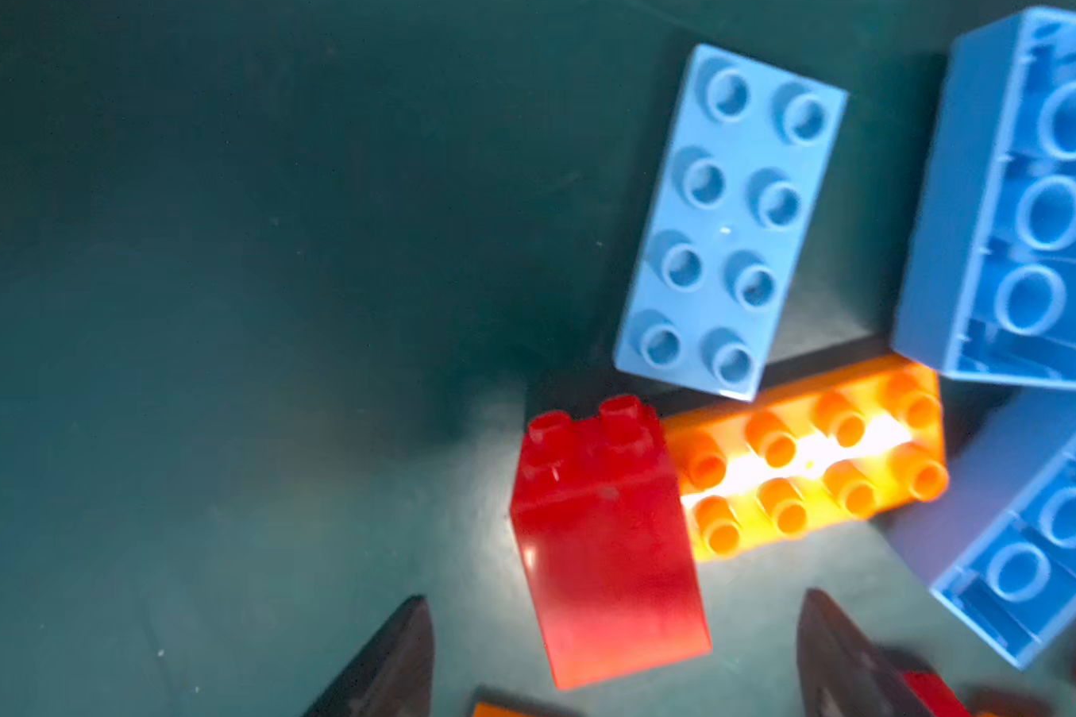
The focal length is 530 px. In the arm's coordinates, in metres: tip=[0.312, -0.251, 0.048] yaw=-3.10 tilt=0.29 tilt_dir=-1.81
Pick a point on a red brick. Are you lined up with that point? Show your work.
Red brick: pixel (605, 553)
Spot straight below the gripper: (614, 579)
Gap right in the image ~ -0.001 m
Gap up in the image ~ 0.005 m
Image right, in the arm's axes = (cos(yaw), sin(yaw)) = (cos(-3.10), sin(-3.10)) = (-0.999, -0.042)
Image up, in the arm's axes = (-sin(yaw), cos(yaw)) = (0.042, -0.999)
Move = gap right * image right + gap up * image up = -0.001 * (-0.999, -0.042) + 0.005 * (0.042, -0.999) = (0.001, -0.005) m
Target = tip + move = (0.312, -0.251) + (0.001, -0.005) = (0.313, -0.256) m
Length of the move = sqrt(0.001**2 + (-0.005)**2) = 0.005 m
Lined up (within 0.02 m)? 0.005 < 0.02, so yes
